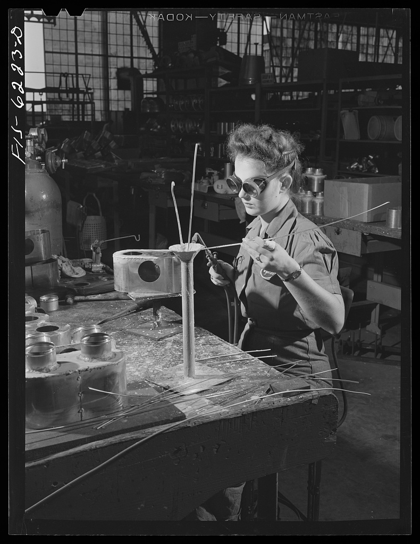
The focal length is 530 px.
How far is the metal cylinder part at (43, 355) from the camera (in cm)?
101.9
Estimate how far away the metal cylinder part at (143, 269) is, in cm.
134.4
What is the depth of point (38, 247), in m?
1.78
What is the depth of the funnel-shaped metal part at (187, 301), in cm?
118.5
